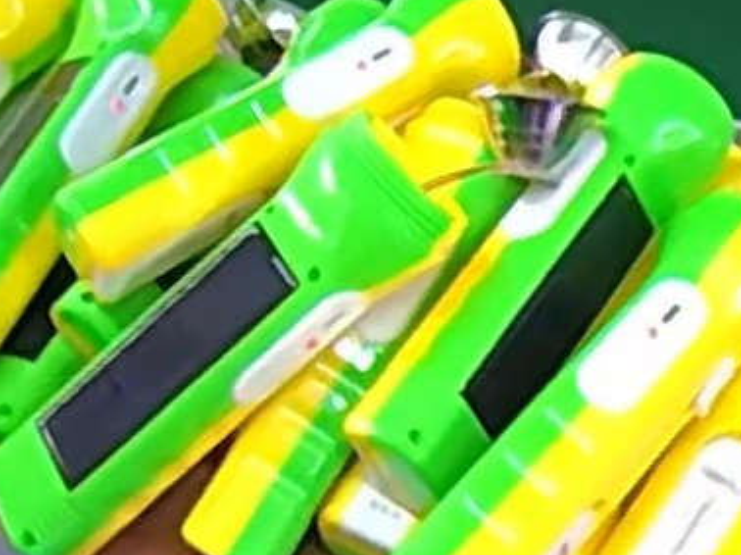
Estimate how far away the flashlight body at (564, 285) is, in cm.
46.3
